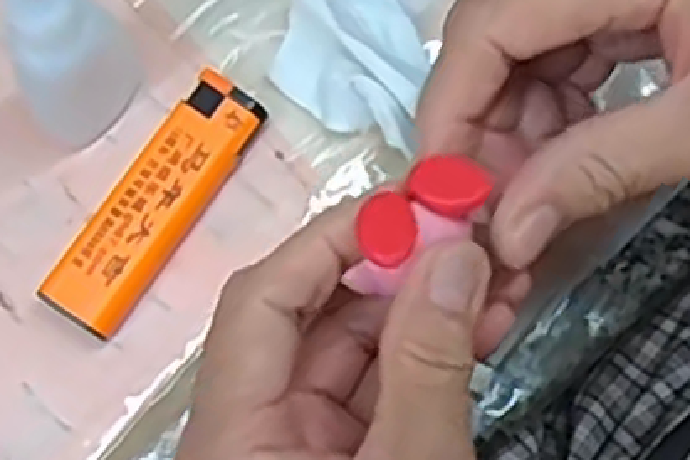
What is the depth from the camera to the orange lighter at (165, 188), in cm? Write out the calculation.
Edges: (237, 86), (69, 318)
Actual size across the view ≈ 8.1 cm
Size in the image = sqrt((237 - 69)^2 + (318 - 86)^2) = 286 px
Focal length ≈ 1080 px
Depth = focal length * actual size / size in the image = 1080 * 8.1 / 286 = 30.6 cm
